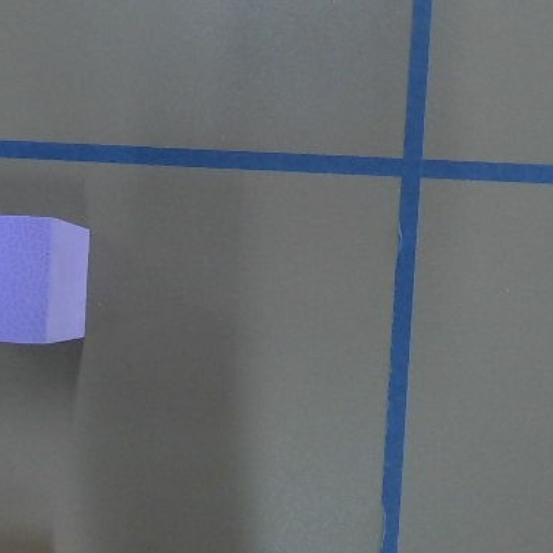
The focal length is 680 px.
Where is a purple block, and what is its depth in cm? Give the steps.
Position in the image: (5, 273)
Endpoints: (4, 340), (11, 216)
Size in the image = sqrt((11 - 4)**2 + (340 - 216)**2) = 124 px
Real size ~ 5.9 cm
Depth = focal length * real size / size in the image = 680 * 5.9 / 124 = 32.4 cm
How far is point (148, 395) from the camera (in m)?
0.375
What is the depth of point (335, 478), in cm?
36.5
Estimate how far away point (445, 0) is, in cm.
36.6
